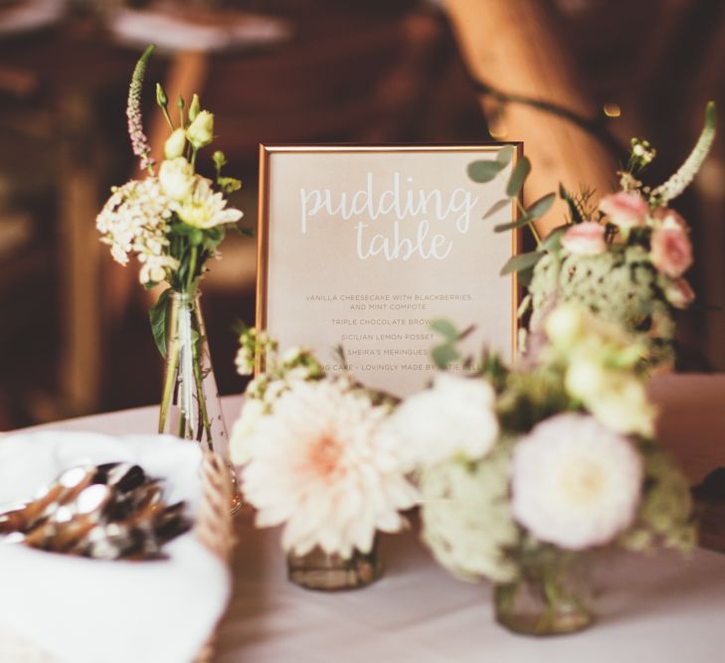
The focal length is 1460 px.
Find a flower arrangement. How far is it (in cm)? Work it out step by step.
Position in the image: (174, 248)
Edges: (150, 46), (189, 436)
Size in pixels = sqrt((189 - 150)**2 + (436 - 46)**2) = 392 px
Real size ~ 29.2 cm
Distance from the camera = focal length * real size / size in pixels = 1460 * 29.2 / 392 = 108.8 cm
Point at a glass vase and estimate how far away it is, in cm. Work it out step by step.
Position in the image: (192, 383)
Edges: (174, 293), (232, 512)
Size in pixels = sqrt((232 - 174)**2 + (512 - 293)**2) = 227 px
Real size ~ 17.5 cm
Distance from the camera = focal length * real size / size in pixels = 1460 * 17.5 / 227 = 112.6 cm
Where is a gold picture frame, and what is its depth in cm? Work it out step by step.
Position in the image: (323, 260)
Edges: (258, 243), (518, 231)
Size in pixels = sqrt((518 - 258)**2 + (243 - 231)**2) = 260 px
Real size ~ 21.3 cm
Distance from the camera = focal length * real size / size in pixels = 1460 * 21.3 / 260 = 119.6 cm
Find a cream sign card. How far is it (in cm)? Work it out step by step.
Position in the image: (382, 255)
Edges: (261, 226), (513, 287)
Size in pixels = sqrt((513 - 261)**2 + (287 - 226)**2) = 259 px
Real size ~ 21.2 cm
Distance from the camera = focal length * real size / size in pixels = 1460 * 21.2 / 259 = 119.5 cm
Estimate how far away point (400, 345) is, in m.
1.18
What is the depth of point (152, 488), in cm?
100.1
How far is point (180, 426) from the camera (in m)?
1.13
